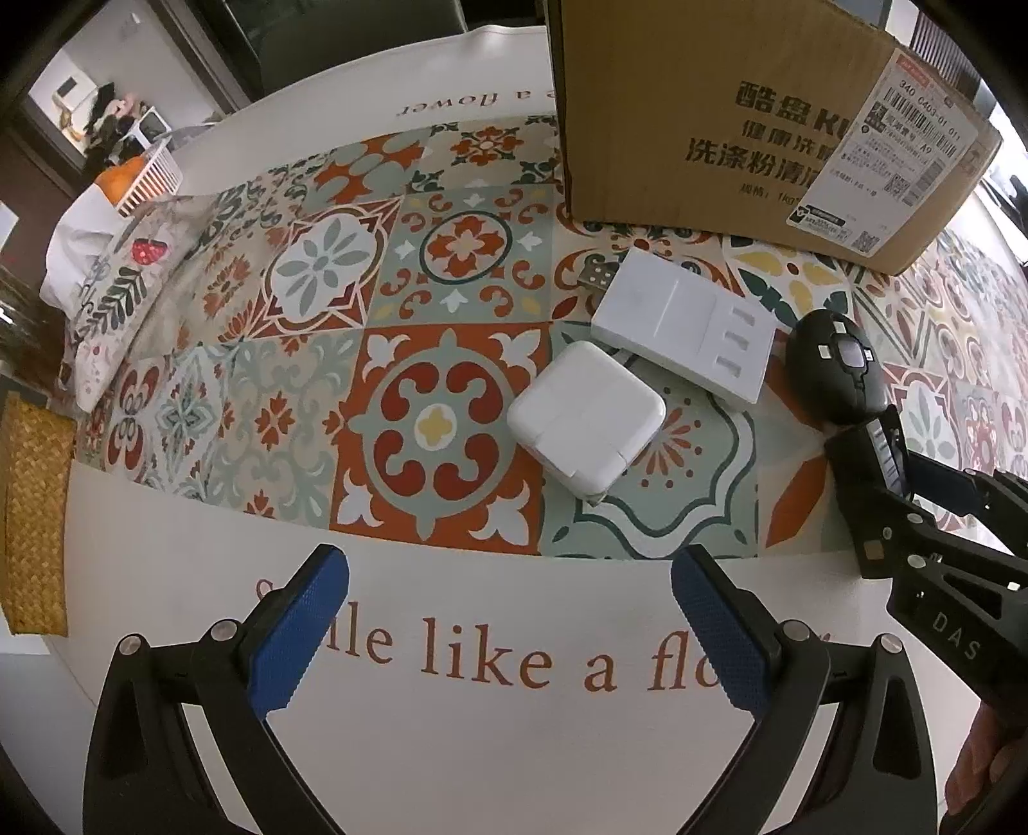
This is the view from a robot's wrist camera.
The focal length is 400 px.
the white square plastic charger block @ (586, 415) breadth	4.3 cm.
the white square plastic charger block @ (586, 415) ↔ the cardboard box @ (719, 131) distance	13.4 cm.
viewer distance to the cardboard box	10.8 cm.
